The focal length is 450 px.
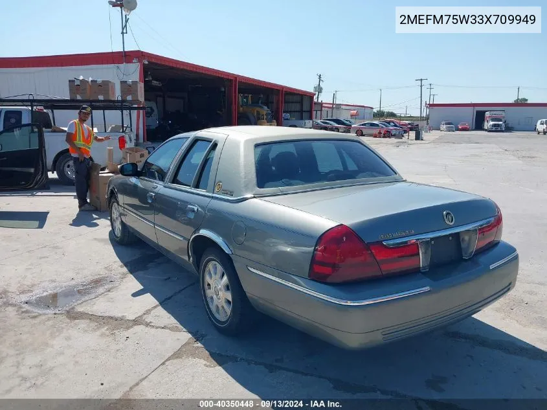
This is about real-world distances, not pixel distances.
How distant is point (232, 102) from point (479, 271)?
21230 mm

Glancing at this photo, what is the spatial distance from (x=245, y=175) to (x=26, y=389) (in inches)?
81.5

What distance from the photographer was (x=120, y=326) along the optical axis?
3809 mm

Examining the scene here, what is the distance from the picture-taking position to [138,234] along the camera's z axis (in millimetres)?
5164

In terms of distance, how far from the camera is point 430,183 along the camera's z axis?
11.5 metres

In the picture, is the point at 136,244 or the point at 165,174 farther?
the point at 136,244

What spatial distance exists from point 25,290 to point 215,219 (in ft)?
8.30

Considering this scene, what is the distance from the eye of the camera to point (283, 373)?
10.2 feet

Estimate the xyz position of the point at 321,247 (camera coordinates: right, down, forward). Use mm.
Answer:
(280, 249, 2607)

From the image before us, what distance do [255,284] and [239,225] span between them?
1.41 ft

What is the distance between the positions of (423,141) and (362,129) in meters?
7.19

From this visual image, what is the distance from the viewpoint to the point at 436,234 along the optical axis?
281cm

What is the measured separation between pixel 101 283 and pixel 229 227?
7.42 ft

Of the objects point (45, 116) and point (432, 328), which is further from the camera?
point (45, 116)

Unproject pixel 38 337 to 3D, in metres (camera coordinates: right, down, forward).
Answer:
(-1.91, 1.08, 3.64)

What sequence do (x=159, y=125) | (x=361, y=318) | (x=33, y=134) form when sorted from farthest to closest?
1. (x=159, y=125)
2. (x=33, y=134)
3. (x=361, y=318)

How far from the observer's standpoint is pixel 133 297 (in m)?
4.40

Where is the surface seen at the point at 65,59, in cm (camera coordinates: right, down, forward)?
(-735, -511, 1576)

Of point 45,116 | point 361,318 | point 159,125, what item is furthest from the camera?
point 159,125

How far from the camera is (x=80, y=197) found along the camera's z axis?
8.13m

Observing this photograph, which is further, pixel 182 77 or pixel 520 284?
pixel 182 77

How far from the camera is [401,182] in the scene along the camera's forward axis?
380 cm

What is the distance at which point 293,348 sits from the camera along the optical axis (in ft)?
11.3
